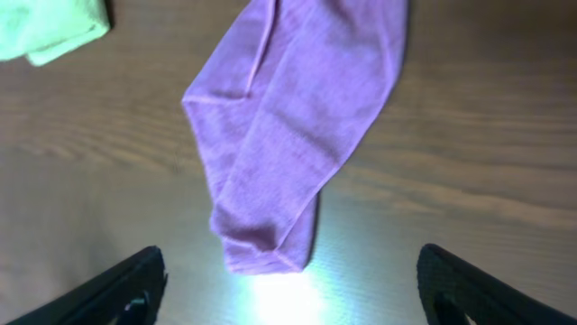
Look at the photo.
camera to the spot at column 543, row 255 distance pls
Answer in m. 0.227 m.
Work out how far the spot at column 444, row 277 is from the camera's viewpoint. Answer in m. 0.075 m.
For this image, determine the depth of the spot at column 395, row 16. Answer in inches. 10.0 in.
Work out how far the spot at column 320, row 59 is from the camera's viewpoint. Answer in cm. 27.6 cm.
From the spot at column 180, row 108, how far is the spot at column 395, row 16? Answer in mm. 241 mm.
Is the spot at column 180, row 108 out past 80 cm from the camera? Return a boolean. False
